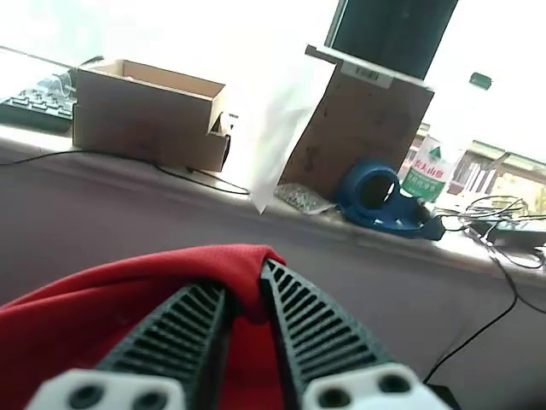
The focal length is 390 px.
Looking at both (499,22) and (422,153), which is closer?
(422,153)

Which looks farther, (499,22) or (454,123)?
(499,22)

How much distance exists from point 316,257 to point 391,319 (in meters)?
0.168

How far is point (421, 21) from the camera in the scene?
25.41 inches

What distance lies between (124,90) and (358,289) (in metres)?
0.420

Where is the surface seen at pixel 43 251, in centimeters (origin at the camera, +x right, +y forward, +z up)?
(-29.9, 51.8, -7.1)

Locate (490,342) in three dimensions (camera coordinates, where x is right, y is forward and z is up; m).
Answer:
(0.361, 0.638, -0.236)

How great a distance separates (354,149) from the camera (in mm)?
554

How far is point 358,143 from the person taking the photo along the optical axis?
552 mm

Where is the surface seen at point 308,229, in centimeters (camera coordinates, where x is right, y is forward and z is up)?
(5.4, 53.2, -4.3)

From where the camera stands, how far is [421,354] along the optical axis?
2.091 ft

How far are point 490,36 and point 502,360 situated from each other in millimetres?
623

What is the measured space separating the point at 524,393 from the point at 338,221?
0.504 m

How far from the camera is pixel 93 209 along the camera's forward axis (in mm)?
501

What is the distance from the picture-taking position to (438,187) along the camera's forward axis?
0.593 m

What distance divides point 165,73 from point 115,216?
0.282 metres

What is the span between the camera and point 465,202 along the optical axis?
0.690m

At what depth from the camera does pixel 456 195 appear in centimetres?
72.7

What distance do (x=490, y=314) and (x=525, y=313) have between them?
2.27 inches

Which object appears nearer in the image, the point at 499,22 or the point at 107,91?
the point at 107,91

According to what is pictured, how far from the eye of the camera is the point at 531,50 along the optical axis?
0.810 m
